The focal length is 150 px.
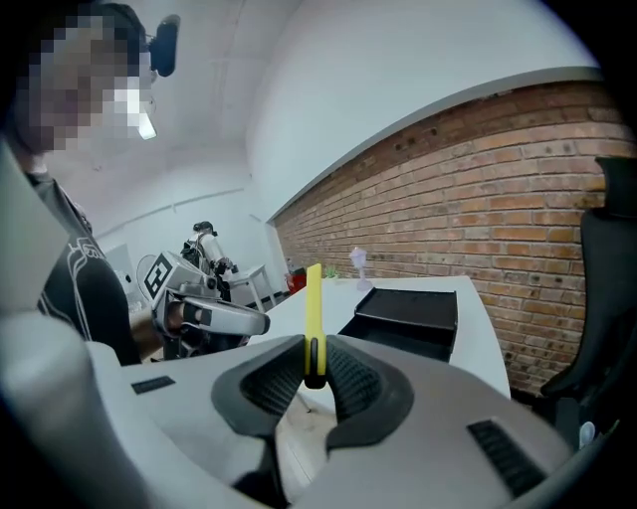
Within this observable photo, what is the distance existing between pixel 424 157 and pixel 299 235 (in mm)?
1514

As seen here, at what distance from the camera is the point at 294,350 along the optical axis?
9.2cm

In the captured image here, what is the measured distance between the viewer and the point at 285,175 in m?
1.349

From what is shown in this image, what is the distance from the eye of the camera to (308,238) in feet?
5.447

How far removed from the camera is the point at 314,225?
4.850ft

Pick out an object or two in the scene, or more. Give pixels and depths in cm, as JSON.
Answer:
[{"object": "knife", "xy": [315, 307], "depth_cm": 12.2}]

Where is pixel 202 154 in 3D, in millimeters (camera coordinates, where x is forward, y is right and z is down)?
(1821, -1924, -1697)

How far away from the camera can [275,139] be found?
4.202 ft

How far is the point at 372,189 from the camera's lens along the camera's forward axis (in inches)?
32.06

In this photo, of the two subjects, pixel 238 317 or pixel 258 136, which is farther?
pixel 258 136

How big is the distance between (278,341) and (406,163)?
85.4cm

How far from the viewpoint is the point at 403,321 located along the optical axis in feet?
0.938

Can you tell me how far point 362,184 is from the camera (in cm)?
85.8

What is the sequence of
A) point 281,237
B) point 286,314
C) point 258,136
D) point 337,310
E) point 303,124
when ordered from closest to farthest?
point 337,310, point 286,314, point 303,124, point 258,136, point 281,237

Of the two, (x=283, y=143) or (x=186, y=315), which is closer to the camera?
(x=186, y=315)

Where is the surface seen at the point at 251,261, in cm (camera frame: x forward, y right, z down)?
(240.9, -113.9, 9.1)

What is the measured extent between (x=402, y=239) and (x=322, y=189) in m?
0.760

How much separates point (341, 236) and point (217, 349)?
110.6cm
